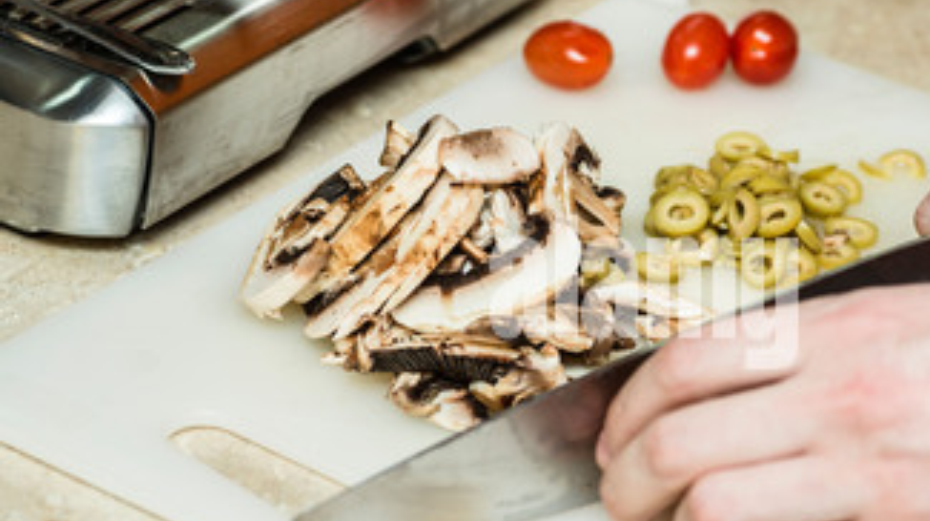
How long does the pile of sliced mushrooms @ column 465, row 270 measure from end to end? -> About 12.7 cm
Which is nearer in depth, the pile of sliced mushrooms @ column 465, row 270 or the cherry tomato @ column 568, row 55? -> The pile of sliced mushrooms
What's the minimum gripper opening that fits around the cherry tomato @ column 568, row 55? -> About 2.2 cm
